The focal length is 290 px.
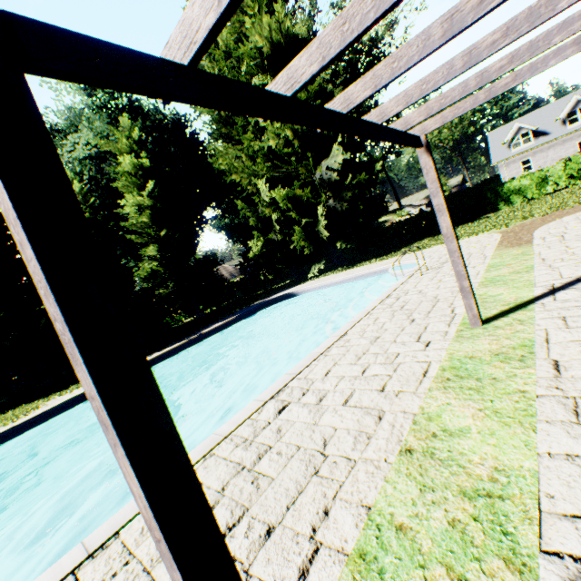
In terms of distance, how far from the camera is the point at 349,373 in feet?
15.1

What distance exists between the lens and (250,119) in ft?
67.3

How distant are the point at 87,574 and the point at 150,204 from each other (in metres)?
23.3

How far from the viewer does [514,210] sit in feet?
58.4

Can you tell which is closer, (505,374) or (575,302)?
(505,374)

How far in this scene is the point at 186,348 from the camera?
562 inches

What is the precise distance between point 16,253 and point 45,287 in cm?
2157

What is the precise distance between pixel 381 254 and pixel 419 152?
689 inches

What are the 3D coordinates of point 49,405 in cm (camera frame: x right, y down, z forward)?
(-906, 432, 1092)

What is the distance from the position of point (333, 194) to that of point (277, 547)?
22819 millimetres

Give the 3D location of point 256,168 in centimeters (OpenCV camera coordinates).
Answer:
(-264, -947, 2253)

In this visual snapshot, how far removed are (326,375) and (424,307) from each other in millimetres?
3030

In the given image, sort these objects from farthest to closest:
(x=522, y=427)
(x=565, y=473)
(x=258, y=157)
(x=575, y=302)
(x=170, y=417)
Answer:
(x=258, y=157) → (x=575, y=302) → (x=522, y=427) → (x=565, y=473) → (x=170, y=417)

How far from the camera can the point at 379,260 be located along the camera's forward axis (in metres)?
18.7

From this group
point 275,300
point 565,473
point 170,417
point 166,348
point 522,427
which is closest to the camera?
point 170,417

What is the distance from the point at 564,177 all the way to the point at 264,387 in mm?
23830

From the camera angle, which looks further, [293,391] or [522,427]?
[293,391]

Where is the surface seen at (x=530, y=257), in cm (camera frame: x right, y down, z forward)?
(599, -83, 724)

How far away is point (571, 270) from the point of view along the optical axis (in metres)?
5.42

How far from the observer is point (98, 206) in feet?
64.7

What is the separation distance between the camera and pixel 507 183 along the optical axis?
21500 mm

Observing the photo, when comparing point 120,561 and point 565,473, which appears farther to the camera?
point 120,561

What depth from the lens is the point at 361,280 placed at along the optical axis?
625 inches
